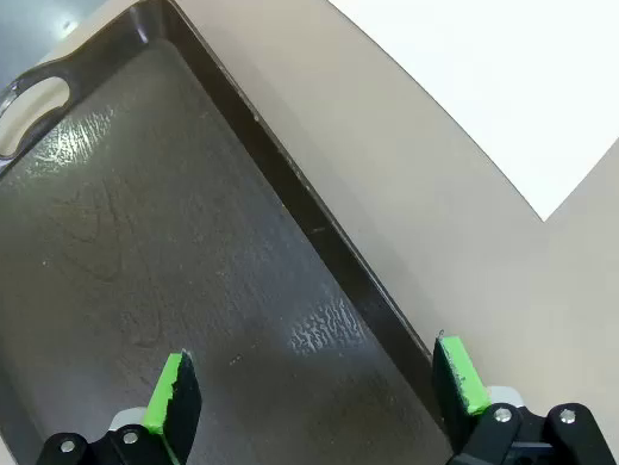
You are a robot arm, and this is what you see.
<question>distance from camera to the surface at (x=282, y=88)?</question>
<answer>10.2 in</answer>
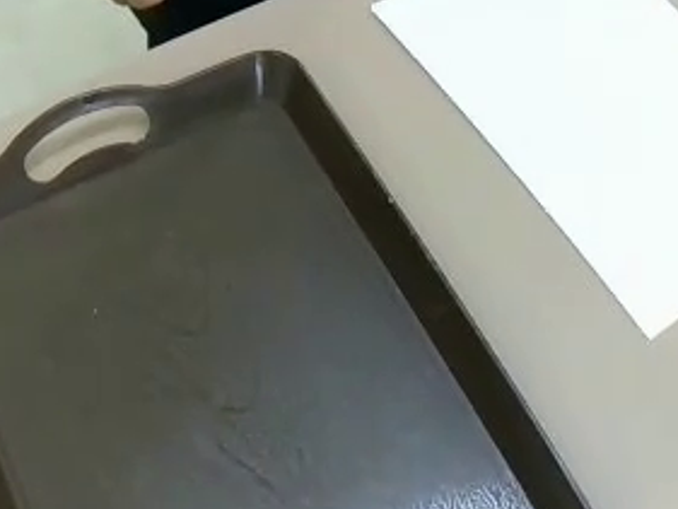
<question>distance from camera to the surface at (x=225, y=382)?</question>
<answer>18.8 in</answer>
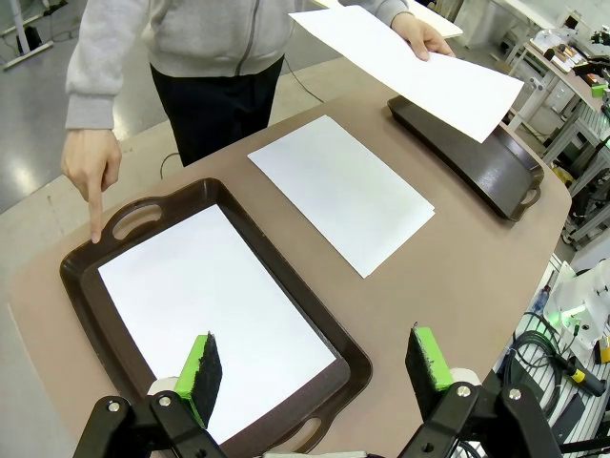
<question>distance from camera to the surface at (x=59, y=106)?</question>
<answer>70.0 in</answer>
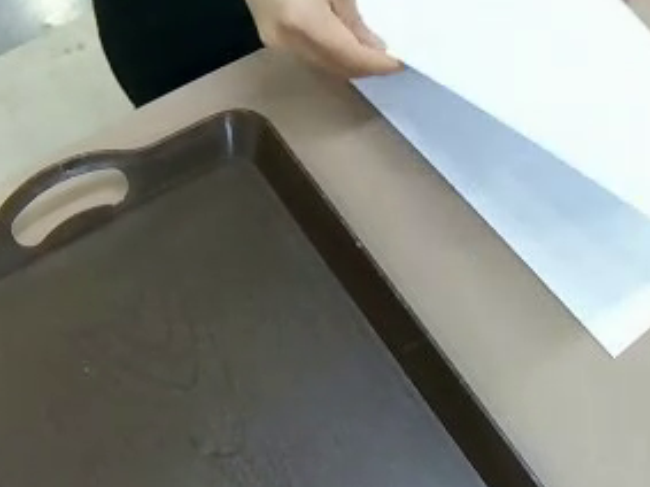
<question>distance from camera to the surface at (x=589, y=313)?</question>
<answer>20.4 in</answer>
